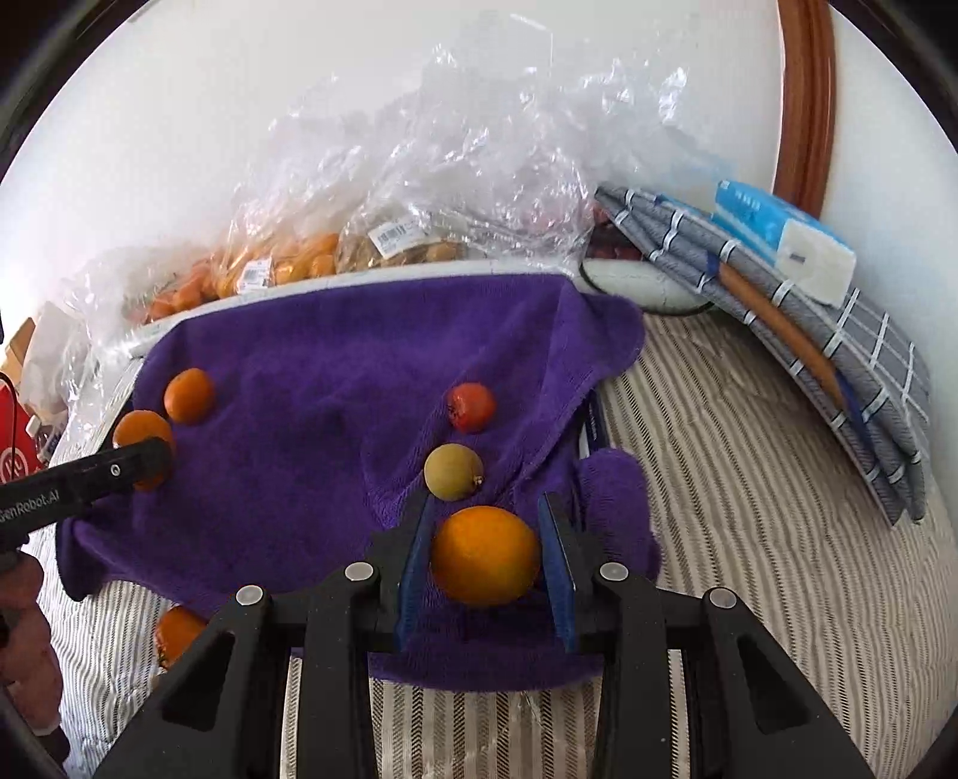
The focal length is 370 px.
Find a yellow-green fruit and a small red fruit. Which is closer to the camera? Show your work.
Yellow-green fruit: at (454, 472), depth ≈ 14.5 cm
Small red fruit: at (472, 408), depth ≈ 16.8 cm
Depths: 14.5 < 16.8
Closer to the camera: yellow-green fruit
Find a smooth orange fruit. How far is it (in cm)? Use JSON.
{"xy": [485, 555], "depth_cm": 10.2}
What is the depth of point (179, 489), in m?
0.166
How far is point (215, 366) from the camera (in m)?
0.234
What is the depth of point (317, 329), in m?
0.234
